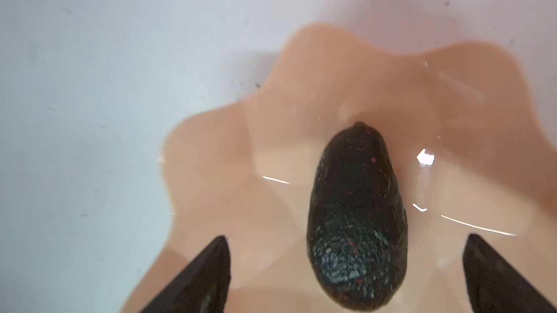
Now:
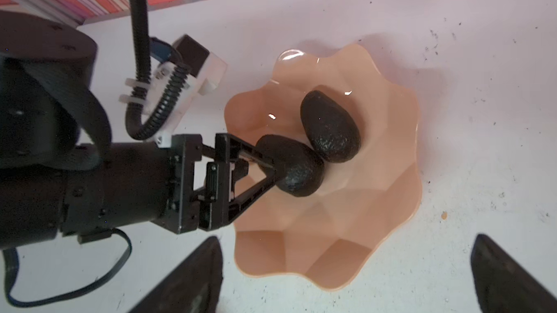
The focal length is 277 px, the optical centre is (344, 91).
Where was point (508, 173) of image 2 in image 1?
out of view
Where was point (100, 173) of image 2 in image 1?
out of view
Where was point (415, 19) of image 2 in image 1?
out of view
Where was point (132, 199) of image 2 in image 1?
moved
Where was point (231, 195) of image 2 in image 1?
out of view
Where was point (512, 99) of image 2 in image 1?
out of view
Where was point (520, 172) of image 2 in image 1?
out of view
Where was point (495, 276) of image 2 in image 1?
on the gripper
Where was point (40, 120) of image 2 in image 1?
moved
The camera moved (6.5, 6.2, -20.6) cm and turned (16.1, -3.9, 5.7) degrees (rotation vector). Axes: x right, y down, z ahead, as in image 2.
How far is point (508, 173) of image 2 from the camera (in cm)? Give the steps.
Match in image 1: out of view, so can't triangulate
Estimated depth ≈ 29.8 cm
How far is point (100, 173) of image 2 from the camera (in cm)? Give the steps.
Match in image 1: out of view, so can't triangulate
Estimated depth ≈ 18.2 cm
